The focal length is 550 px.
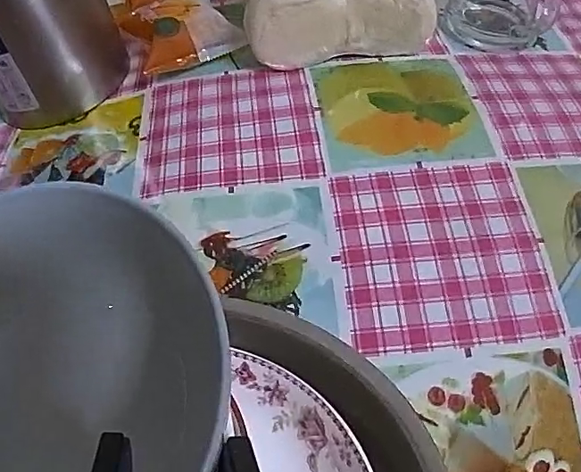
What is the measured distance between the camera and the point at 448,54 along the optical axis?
42.6cm

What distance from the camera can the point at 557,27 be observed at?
450mm

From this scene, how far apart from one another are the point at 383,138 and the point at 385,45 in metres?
0.097

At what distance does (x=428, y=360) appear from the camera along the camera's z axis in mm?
275

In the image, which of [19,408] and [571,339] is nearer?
[19,408]

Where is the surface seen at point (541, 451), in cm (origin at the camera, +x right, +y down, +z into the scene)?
(13.2, 10.1, 24.2)

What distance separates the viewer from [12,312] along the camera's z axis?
14.8 cm

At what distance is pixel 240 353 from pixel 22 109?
0.311 metres

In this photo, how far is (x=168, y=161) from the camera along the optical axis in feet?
1.232

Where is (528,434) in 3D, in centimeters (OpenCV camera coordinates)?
(12.5, 9.4, 24.8)

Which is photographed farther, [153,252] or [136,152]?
[136,152]

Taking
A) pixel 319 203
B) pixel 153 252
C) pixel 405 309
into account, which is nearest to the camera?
pixel 153 252

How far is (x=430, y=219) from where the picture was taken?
12.98 inches

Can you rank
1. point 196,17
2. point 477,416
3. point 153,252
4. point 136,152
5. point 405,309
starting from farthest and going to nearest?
1. point 196,17
2. point 136,152
3. point 405,309
4. point 477,416
5. point 153,252

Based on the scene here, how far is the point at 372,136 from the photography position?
0.372m

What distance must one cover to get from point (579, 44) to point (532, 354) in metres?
0.319

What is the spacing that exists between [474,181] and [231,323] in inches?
7.84

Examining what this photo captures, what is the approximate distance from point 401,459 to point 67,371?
0.123 meters

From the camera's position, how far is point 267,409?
22.3 cm

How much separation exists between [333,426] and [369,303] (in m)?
0.106

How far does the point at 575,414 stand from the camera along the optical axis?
251mm

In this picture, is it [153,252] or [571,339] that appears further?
[571,339]

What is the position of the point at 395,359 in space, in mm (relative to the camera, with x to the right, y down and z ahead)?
(56, 62, 277)
